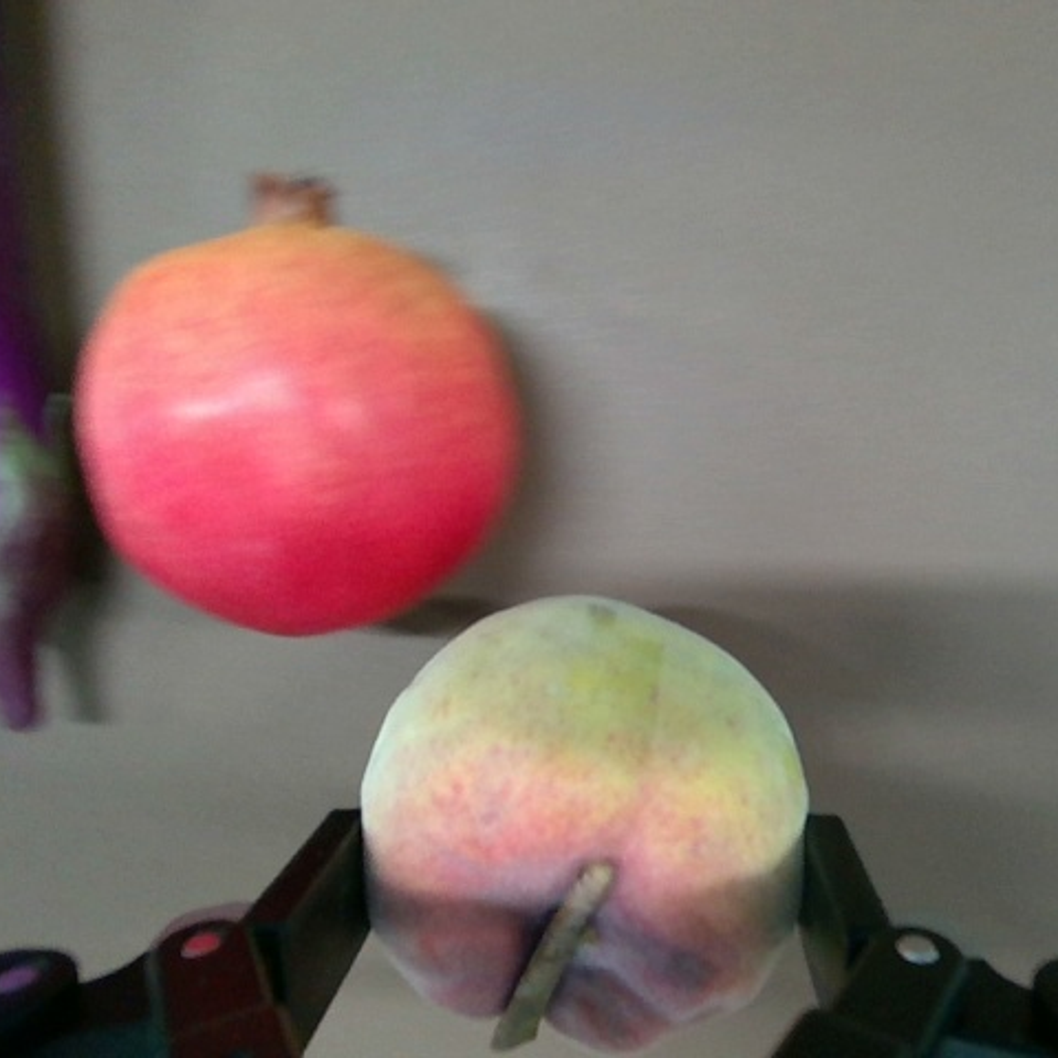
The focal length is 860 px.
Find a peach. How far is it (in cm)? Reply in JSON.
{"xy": [578, 732], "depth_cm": 13.3}
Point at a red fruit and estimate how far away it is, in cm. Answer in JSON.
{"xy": [298, 424], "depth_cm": 14.1}
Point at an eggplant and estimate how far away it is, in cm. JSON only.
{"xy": [5, 450], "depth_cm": 18.6}
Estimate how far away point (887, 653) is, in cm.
20.9
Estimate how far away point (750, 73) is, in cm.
20.2
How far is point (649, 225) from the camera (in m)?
0.20
